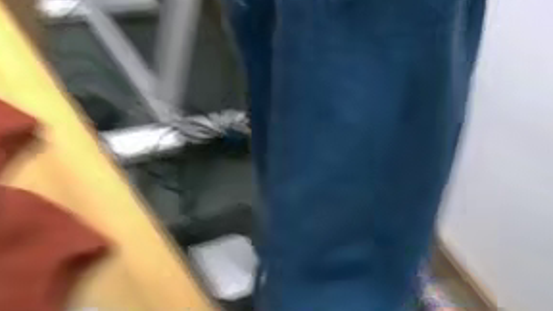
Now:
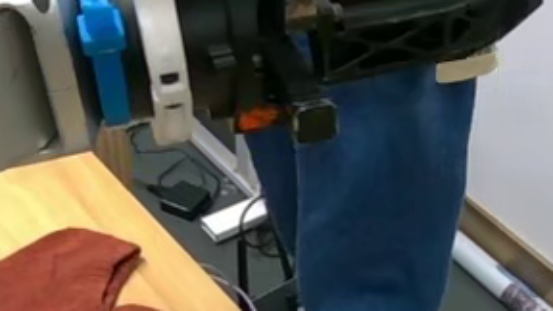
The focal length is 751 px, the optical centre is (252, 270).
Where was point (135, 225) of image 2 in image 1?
[38, 98]
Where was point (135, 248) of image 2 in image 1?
[33, 123]
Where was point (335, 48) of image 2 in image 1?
moved
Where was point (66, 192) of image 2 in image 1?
out of view
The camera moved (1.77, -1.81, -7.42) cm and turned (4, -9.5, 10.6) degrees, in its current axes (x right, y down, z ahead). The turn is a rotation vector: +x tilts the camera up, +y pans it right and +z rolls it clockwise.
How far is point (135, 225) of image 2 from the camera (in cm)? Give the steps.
In image 1: (38, 98)
Lens distortion: small
Without the rotation = (38, 98) rotated by (-4, 9.5, -10.6) degrees = (147, 186)
Disparity in y = 186 - 225 = -39 px
Pixels from centre = 186 - 270 = -84 px
Depth = (focal length * move down - pixels from centre * move ahead) / disparity = (751 * (-1.81) - (-84) * (-7.42)) / (-39) = (-1359.31 - 623.28) / (-39) = -1982.59 / (-39) = 50.8 cm
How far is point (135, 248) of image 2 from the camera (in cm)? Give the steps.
In image 1: (33, 123)
Lens distortion: small
Without the rotation = (33, 123) rotated by (-4, 9.5, -10.6) degrees = (147, 210)
Disparity in y = 210 - 248 = -38 px
Pixels from centre = 210 - 270 = -60 px
Depth = (focal length * move down - pixels from centre * move ahead) / disparity = (751 * (-1.81) - (-60) * (-7.42)) / (-38) = (-1359.31 - 445.2) / (-38) = -1804.51 / (-38) = 47.5 cm
